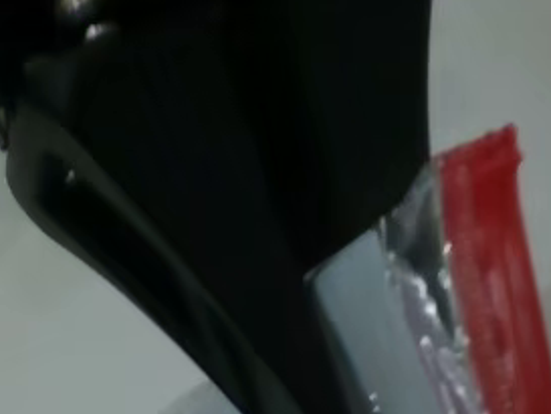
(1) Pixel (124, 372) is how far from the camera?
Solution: Looks like 32.8 centimetres.
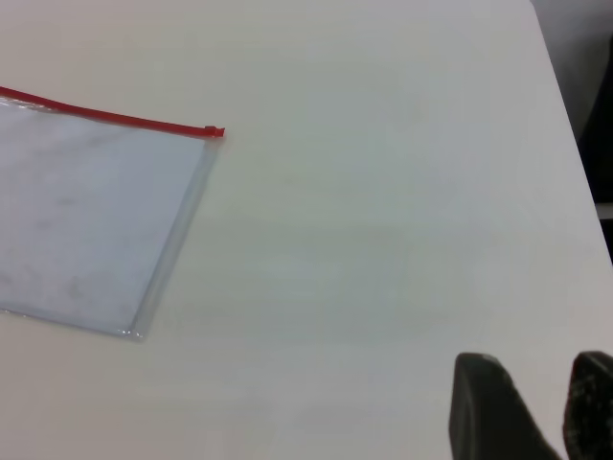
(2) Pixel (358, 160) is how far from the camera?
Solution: Looks like 60.1 centimetres.
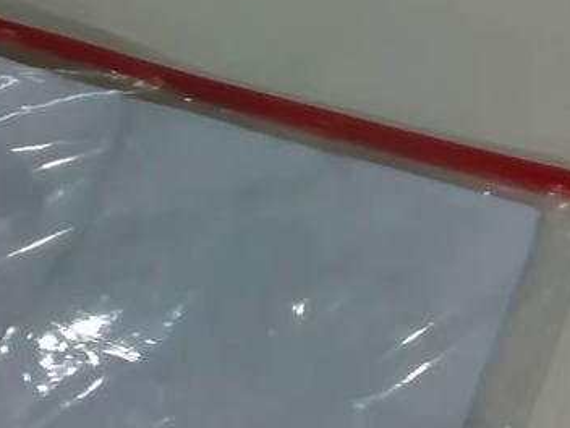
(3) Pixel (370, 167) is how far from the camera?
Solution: Looks like 37.5 centimetres.
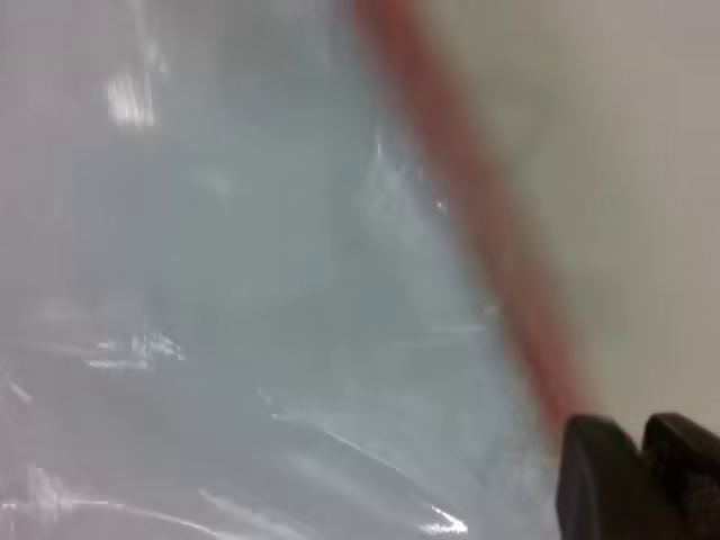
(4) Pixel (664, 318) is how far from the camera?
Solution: Looks like 25.0 centimetres.
